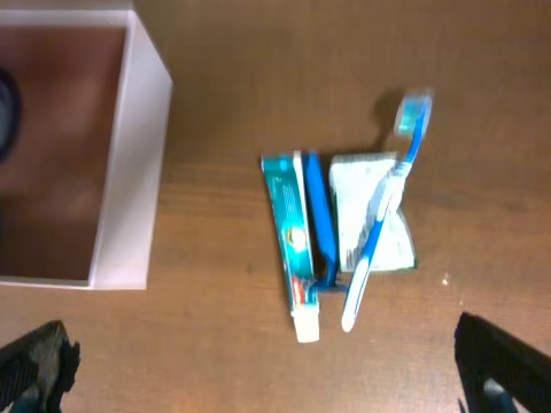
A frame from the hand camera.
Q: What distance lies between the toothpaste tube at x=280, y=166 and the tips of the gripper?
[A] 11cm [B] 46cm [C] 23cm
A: [C]
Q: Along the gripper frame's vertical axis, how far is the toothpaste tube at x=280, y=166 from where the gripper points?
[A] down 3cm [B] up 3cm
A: [A]
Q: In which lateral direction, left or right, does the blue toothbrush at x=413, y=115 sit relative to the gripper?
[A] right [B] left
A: [A]
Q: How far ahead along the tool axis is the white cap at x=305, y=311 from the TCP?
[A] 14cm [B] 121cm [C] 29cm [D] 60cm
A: [A]
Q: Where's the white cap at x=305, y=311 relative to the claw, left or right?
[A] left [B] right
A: [B]
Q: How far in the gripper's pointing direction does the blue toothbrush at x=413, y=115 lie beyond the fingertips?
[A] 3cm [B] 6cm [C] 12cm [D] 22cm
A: [D]
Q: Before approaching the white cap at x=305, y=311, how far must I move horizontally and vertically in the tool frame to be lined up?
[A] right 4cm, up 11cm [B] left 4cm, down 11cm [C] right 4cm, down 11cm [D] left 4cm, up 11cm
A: [C]
